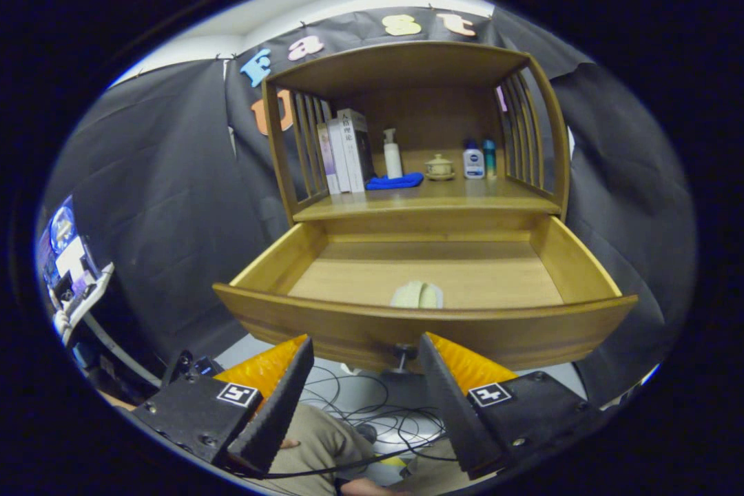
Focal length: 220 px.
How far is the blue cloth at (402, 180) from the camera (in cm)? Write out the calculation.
True size ≈ 16.4 cm
Opposite edges: (365, 184), (423, 179)
Size in pixels = sqrt((423 - 365)^2 + (184 - 179)^2) = 58 px
Distance = focal length * true size / size in pixels = 220 * 16.4 / 58 = 62.2 cm
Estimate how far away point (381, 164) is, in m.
0.686
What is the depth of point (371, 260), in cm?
47.3
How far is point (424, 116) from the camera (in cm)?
55.4
